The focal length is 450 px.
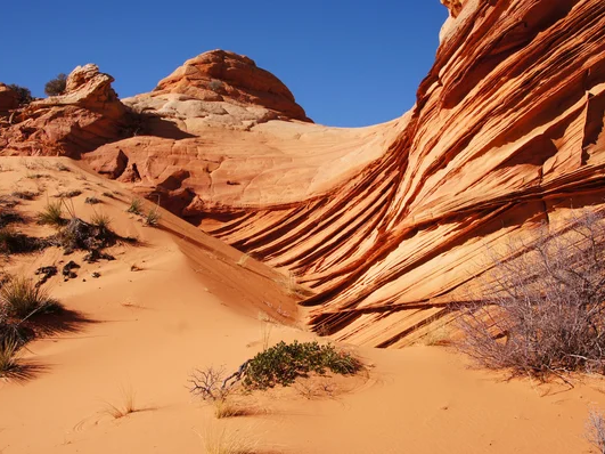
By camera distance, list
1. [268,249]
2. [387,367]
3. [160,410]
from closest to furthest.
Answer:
[160,410] < [387,367] < [268,249]

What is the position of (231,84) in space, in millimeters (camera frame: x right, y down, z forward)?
(-3665, -7361, 23540)

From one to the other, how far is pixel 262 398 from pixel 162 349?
111 inches

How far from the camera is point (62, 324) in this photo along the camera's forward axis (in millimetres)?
7281

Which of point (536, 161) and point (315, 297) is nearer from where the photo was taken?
point (536, 161)

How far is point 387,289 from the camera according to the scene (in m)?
8.32

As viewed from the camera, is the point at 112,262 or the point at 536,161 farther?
the point at 112,262

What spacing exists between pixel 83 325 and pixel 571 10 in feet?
30.9

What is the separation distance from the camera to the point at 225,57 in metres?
24.1

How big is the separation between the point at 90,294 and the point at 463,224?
6720mm

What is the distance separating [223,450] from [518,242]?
17.1 feet

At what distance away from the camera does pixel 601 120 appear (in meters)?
6.75

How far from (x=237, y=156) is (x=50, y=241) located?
8.00m

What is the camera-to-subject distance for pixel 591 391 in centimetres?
397

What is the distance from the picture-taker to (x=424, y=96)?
408 inches

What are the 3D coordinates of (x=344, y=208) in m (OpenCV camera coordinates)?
(1.17, -0.52, 12.64)

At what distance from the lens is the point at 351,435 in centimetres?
365

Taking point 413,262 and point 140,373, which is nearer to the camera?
point 140,373

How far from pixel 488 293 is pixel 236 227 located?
9.63 meters

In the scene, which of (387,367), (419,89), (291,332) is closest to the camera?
(387,367)

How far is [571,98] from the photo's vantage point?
7.19 m

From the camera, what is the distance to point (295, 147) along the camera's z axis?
18.0m

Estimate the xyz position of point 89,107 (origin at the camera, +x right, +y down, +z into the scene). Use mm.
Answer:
(-7793, -4355, 16561)
